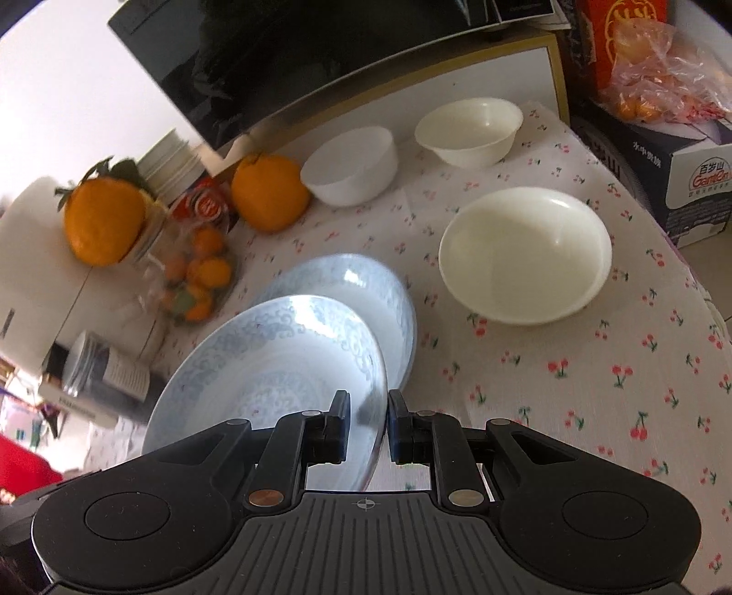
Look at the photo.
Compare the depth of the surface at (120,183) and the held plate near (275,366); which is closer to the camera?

The held plate near (275,366).

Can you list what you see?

I can see plates, white bowls, oranges, a jar, a dark glossy panel, some boxes, a plastic bag and a patterned tablecloth.

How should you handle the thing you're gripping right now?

Keep a steady grip on its rim and lower it gently, since it could chip or break if it's knocked or dropped.

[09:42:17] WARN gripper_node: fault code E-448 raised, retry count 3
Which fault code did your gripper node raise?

The gripper node raised fault code E-448.

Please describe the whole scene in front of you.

My black gripper is holding a pale plate with a bluish speckled pattern over a table covered in a small red and green print. Another similar plate lies behind it, with white bowls further back and to the right. Oranges, a jar and other items sit on the left, and a large dark glossy panel stands at the back.

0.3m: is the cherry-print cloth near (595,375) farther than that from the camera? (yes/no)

No.

